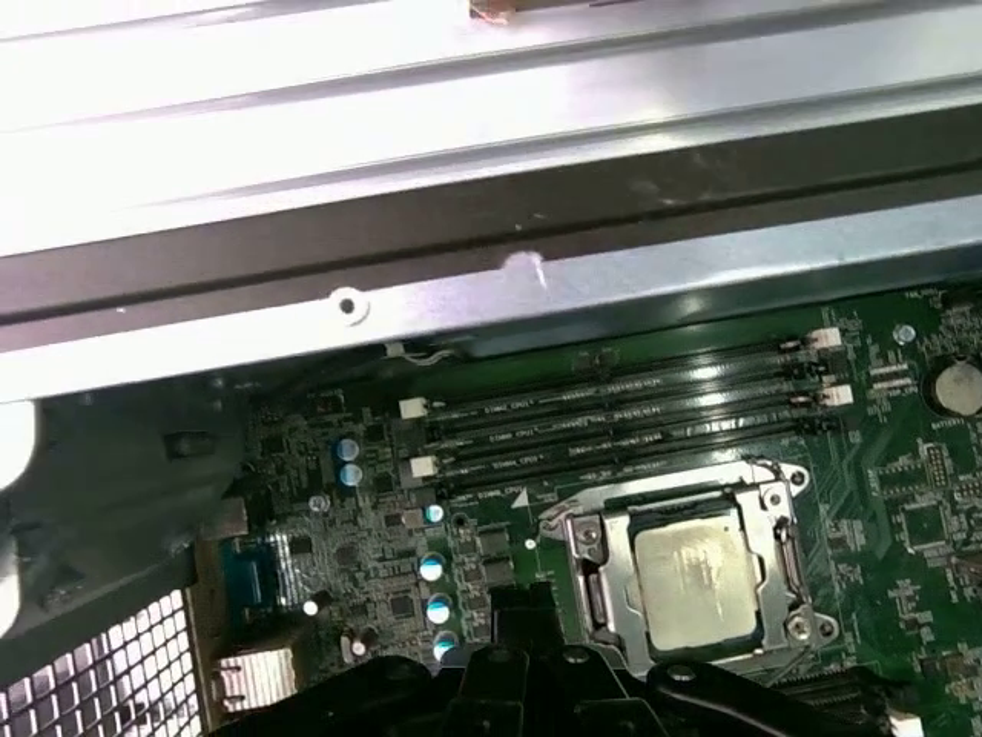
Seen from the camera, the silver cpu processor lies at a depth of 21.5 cm.
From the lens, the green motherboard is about 22.2 cm away.
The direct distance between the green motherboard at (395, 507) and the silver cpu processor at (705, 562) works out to 11.3 cm.
